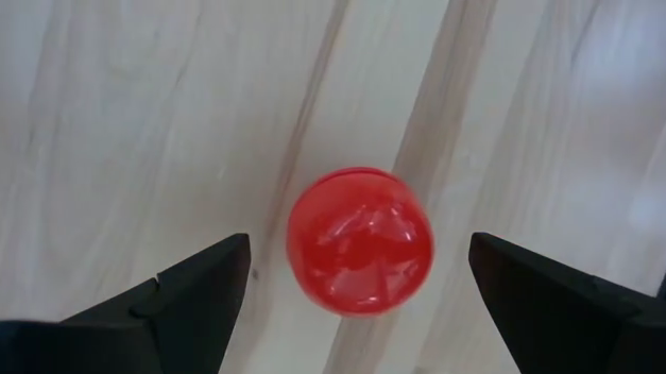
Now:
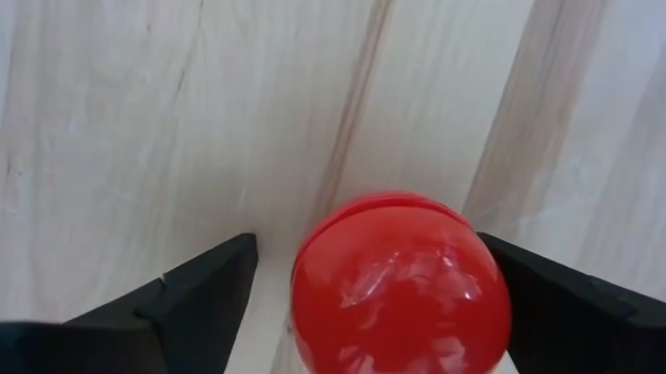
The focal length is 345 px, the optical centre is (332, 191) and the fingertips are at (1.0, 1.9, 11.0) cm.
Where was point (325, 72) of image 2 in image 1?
[289, 79]
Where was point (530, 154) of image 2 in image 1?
[434, 147]
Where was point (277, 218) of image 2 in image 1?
[246, 200]
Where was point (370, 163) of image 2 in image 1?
[317, 155]
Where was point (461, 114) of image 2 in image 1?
[384, 118]
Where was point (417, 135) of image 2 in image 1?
[353, 133]
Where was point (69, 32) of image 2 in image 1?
[91, 34]
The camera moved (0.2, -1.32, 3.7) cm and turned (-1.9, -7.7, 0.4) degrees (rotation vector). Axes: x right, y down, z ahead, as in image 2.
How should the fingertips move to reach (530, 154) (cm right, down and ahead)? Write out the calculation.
Match in image 1: (434, 147)
Lens distortion: small
With the camera's turn undone = (434, 147) rotated by (1.9, 7.7, -0.4) degrees = (487, 132)
Disparity in x = 487 - 530 = -43 px
Pixels from centre = 487 - 332 = 155 px
Depth = (focal length × move right - pixels from centre × move ahead) / disparity = (345 × 0.2 - 155 × 3.7) / (-43) = (69 - 573.5) / (-43) = -504.5 / (-43) = 11.7 cm
Right of the camera = (x - centre x) × depth / focal length = (530 - 332) × 11.7 / 345 = 6.7 cm
Down from the camera = (y - centre y) × depth / focal length = (154 - 191) × 11.7 / 345 = -1.3 cm
Offset = (right, down, depth) - fingertips = (6.7, -1.3, 11.7) - (1.0, 1.9, 11.0) = (5.7, -3.2, 0.7) cm
Is that point where the fingertips would close? no
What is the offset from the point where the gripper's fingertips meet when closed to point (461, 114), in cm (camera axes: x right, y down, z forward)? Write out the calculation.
Match in image 1: (384, 118)
Lens distortion: small
With the camera's turn undone = (384, 118) rotated by (1.9, 7.7, -0.4) degrees = (433, 103)
Disparity in x = 433 - 461 = -28 px
Pixels from centre = 433 - 332 = 101 px
Depth = (focal length × move right - pixels from centre × move ahead) / disparity = (345 × 0.2 - 101 × 3.7) / (-28) = (69 - 373.7) / (-28) = -304.7 / (-28) = 10.9 cm
Right of the camera = (x - centre x) × depth / focal length = (461 - 332) × 10.9 / 345 = 4.1 cm
Down from the camera = (y - centre y) × depth / focal length = (114 - 191) × 10.9 / 345 = -2.4 cm
Offset = (right, down, depth) - fingertips = (4.1, -2.4, 10.9) - (1.0, 1.9, 11.0) = (3.1, -4.3, -0.1) cm
Is that point where the fingertips would close? no
